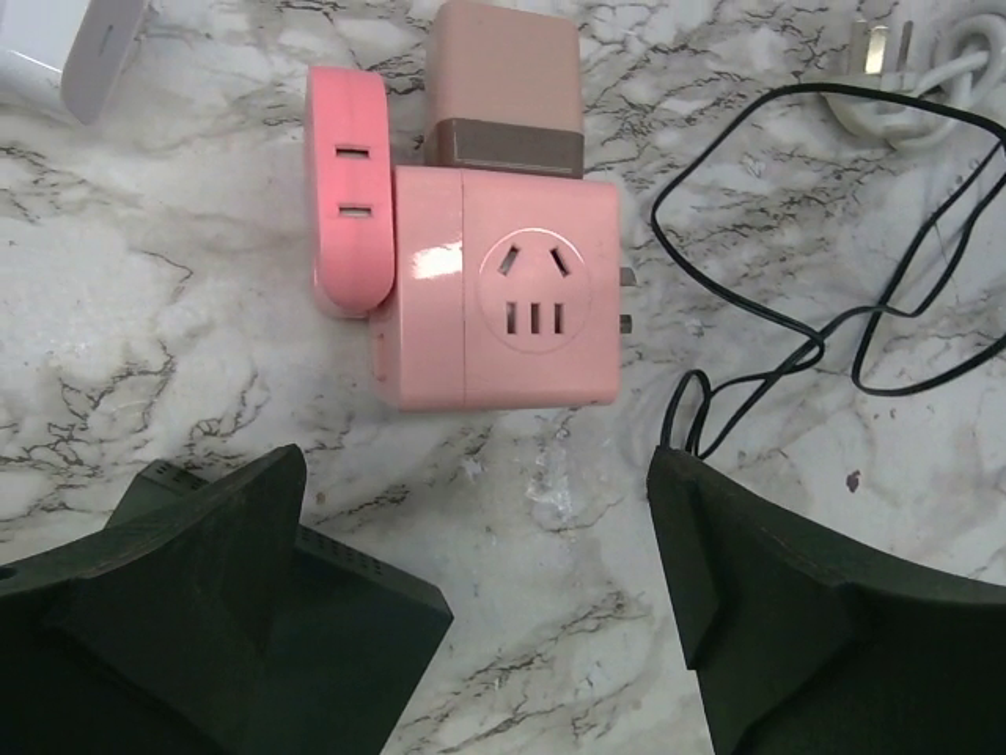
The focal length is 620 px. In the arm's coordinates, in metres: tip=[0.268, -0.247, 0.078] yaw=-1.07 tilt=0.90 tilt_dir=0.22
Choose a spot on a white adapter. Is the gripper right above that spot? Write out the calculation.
White adapter: at (65, 47)
Where the gripper would land: (427, 436)
Gap right in the image ≈ -0.090 m
Gap up in the image ≈ 0.094 m
Image right, in the arm's axes = (cos(yaw), sin(yaw)) = (cos(-1.07), sin(-1.07)) = (0.480, -0.877)
Image up, in the arm's axes = (-sin(yaw), cos(yaw)) = (0.877, 0.480)
Move = gap right · image right + gap up · image up = -0.090 · (0.480, -0.877) + 0.094 · (0.877, 0.480) = (0.039, 0.124) m
New position = tip + move = (0.268, -0.247) + (0.039, 0.124) = (0.307, -0.123) m
Length of the move = √(0.039² + 0.124²) = 0.130 m
Lined up (within 0.02 m)? 0.130 ≥ 0.02, so no
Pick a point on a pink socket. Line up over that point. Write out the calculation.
Pink socket: at (348, 148)
Where the gripper would land: (427, 436)
Gap right in the image ≈ -0.030 m
Gap up in the image ≈ 0.071 m
Image right, in the arm's axes = (cos(yaw), sin(yaw)) = (cos(-1.07), sin(-1.07)) = (0.480, -0.877)
Image up, in the arm's axes = (-sin(yaw), cos(yaw)) = (0.877, 0.480)
Move = gap right · image right + gap up · image up = -0.030 · (0.480, -0.877) + 0.071 · (0.877, 0.480) = (0.048, 0.060) m
New position = tip + move = (0.268, -0.247) + (0.048, 0.060) = (0.316, -0.187) m
Length of the move = √(0.048² + 0.060²) = 0.077 m
Lined up already (within 0.02 m)? 0.077 ≥ 0.02, so no
